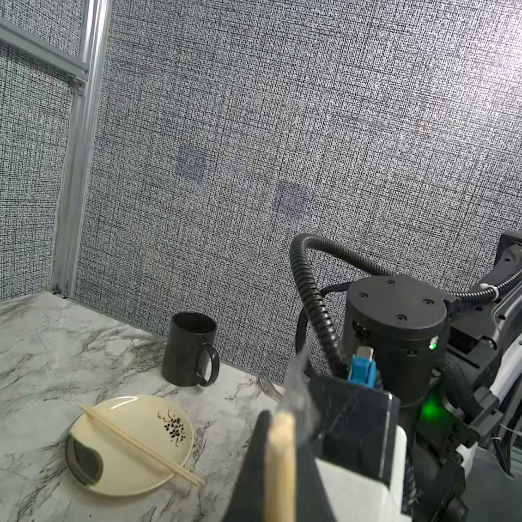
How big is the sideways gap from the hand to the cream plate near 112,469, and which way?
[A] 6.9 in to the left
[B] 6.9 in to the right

[A]

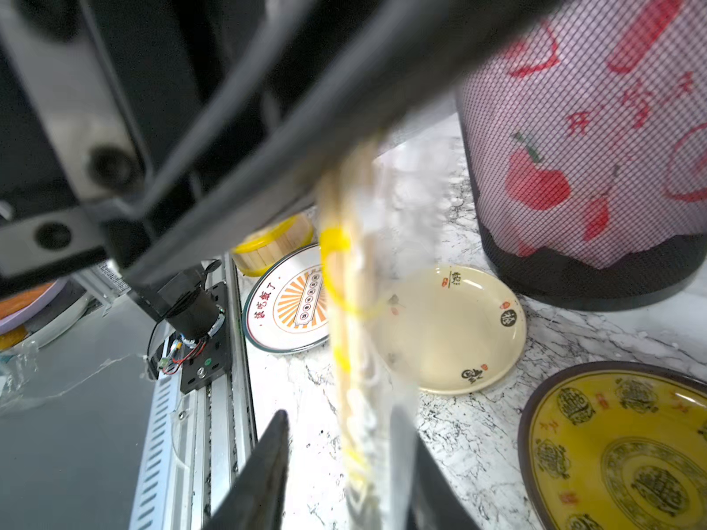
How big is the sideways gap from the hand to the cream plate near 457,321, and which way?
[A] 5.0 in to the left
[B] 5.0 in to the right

[B]

